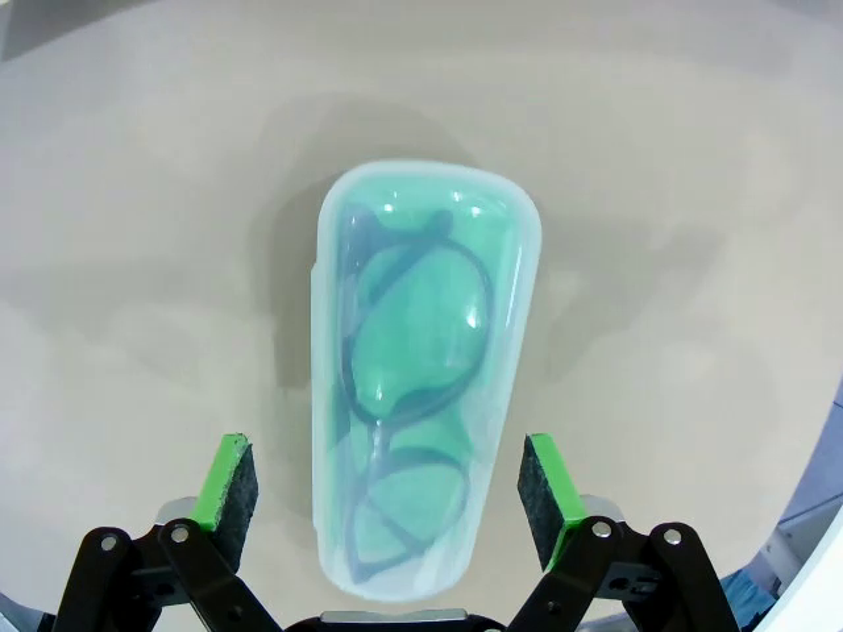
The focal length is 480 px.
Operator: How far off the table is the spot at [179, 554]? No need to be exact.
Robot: Its height is 9 cm.
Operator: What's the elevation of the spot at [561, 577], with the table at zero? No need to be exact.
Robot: It's 10 cm up.
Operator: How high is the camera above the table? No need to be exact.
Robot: The camera is at 15 cm.
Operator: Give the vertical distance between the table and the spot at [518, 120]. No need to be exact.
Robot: Its height is 0 cm.
